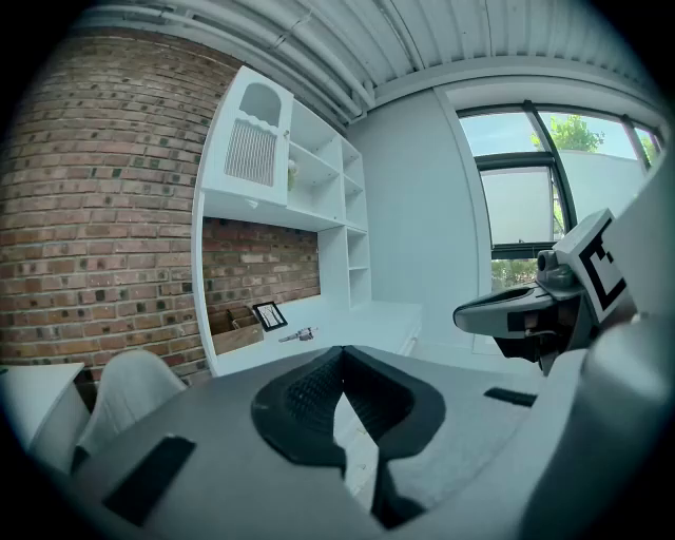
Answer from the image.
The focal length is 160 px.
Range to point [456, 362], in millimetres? That's 1000mm.
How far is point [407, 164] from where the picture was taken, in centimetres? About 114.9cm from the camera.
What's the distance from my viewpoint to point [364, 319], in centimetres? Depth: 78.0cm.
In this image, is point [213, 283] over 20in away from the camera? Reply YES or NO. YES
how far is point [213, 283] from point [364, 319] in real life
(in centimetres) My estimate is 74.4cm.
